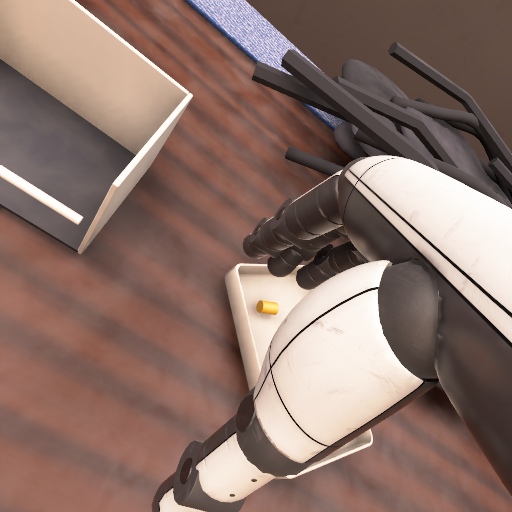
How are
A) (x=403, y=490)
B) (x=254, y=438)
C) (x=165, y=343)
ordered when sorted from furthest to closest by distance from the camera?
(x=403, y=490) → (x=165, y=343) → (x=254, y=438)

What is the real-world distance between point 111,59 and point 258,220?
20.9cm

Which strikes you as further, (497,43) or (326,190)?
(497,43)

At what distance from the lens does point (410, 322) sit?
95mm

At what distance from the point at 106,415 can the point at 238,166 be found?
0.979 ft

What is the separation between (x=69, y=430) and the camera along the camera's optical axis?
9.80 inches

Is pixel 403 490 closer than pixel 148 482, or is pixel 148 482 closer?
pixel 148 482

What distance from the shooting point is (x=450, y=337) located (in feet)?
0.284

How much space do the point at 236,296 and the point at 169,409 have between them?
0.360 feet

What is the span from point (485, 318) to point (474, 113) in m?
0.605

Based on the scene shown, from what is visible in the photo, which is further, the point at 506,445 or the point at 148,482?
the point at 148,482

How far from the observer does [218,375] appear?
0.325 m

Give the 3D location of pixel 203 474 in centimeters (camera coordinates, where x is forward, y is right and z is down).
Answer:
(14.9, -2.0, 8.4)

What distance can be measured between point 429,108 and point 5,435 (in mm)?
588

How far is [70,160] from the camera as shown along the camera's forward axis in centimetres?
32.8

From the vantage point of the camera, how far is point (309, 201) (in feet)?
0.641

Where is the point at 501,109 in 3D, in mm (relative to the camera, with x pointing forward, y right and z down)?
(1495, 942, -562)

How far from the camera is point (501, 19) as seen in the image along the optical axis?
1.297 m

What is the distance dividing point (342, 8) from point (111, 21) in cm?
123.4

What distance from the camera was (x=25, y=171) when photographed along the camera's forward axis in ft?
0.988

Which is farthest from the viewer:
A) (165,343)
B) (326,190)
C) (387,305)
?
(165,343)

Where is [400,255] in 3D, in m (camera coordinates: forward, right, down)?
(0.111, 0.041, 0.000)

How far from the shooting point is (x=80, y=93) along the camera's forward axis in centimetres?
33.6
